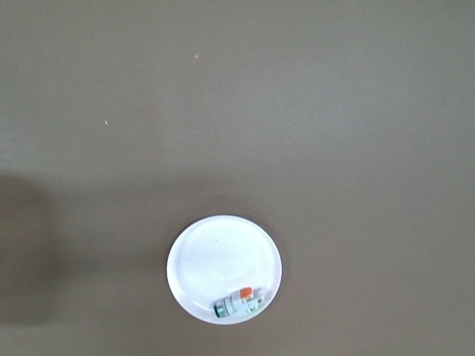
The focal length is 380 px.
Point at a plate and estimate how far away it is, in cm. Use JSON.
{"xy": [223, 254], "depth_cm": 61.6}
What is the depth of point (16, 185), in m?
0.58
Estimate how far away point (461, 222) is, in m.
0.62
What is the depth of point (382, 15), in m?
0.55
